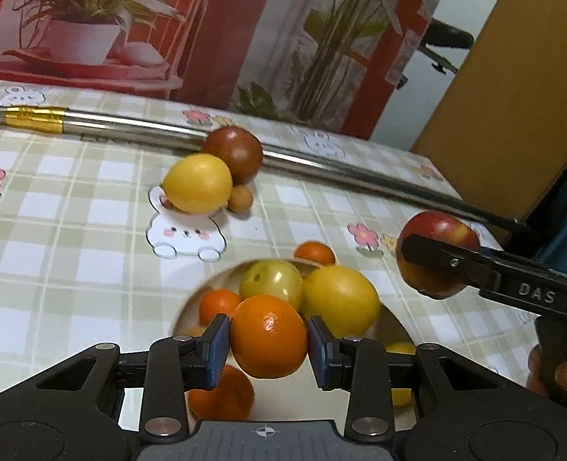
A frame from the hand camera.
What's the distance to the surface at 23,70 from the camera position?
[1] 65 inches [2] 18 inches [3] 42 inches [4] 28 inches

2

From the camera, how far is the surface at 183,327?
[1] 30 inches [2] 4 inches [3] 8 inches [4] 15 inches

3

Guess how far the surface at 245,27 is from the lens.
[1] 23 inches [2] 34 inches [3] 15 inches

1

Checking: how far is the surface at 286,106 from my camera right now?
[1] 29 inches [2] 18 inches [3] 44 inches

1

